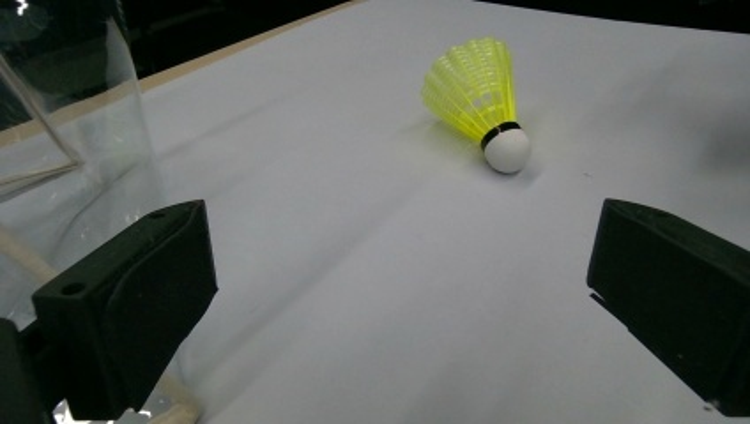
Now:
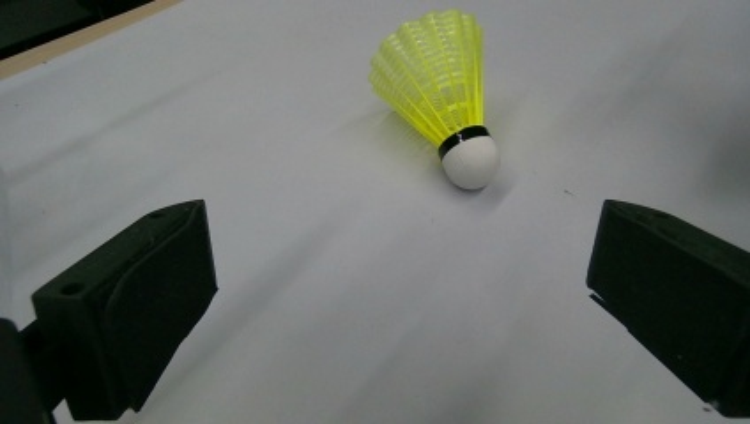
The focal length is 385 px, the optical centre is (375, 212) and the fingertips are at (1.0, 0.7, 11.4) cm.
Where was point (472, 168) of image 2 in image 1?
[509, 155]
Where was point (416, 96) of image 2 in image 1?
[462, 101]
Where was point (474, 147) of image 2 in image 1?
[510, 137]
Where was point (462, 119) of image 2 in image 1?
[499, 117]
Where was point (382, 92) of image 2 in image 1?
[433, 102]
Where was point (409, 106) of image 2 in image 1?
[456, 110]
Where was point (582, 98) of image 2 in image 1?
[595, 109]
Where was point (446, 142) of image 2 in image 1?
[487, 135]
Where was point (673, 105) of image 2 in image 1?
[671, 112]
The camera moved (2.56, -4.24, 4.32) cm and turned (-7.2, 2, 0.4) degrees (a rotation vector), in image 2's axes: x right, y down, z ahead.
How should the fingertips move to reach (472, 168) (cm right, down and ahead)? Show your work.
Same point in image 1: (509, 155)
Lens distortion: small
Corrected for the turn = (509, 155) rotated by (7.2, -2, -0.4) degrees = (497, 104)
Parallax in y = 104 - 168 = -64 px
Pixels from centre = 104 - 212 = -108 px
Depth = (focal length * move down - pixels from centre * move ahead) / parallax = (385 * (-4.24) - (-108) * 4.32) / (-64) = (-1632.4 - (-466.56)) / (-64) = -1165.84 / (-64) = 18.2 cm
Right of the camera = (x - centre x) * depth / focal length = (472 - 375) * 18.2 / 385 = 4.6 cm
Down from the camera = (y - centre y) * depth / focal length = (168 - 212) * 18.2 / 385 = -2.1 cm
From the fingertips = (right, down, depth) - fingertips = (4.6, -2.1, 18.2) - (1.0, 0.7, 11.4) = (3.6, -2.8, 6.8) cm
Would the fingertips close on that exact spot? no
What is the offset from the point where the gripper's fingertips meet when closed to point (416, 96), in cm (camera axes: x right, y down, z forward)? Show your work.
Same point in image 1: (462, 101)
Lens distortion: small
Corrected for the turn = (462, 101) rotated by (7.2, -2, -0.4) degrees = (451, 47)
Parallax in y = 47 - 96 = -49 px
Pixels from centre = 47 - 212 = -165 px
Depth = (focal length * move down - pixels from centre * move ahead) / parallax = (385 * (-4.24) - (-165) * 4.32) / (-49) = (-1632.4 - (-712.8)) / (-49) = -919.6 / (-49) = 18.8 cm
Right of the camera = (x - centre x) * depth / focal length = (416 - 375) * 18.8 / 385 = 2.0 cm
Down from the camera = (y - centre y) * depth / focal length = (96 - 212) * 18.8 / 385 = -5.7 cm
From the fingertips = (right, down, depth) - fingertips = (2.0, -5.7, 18.8) - (1.0, 0.7, 11.4) = (1.0, -6.4, 7.4) cm
Would the fingertips close on that exact spot? no
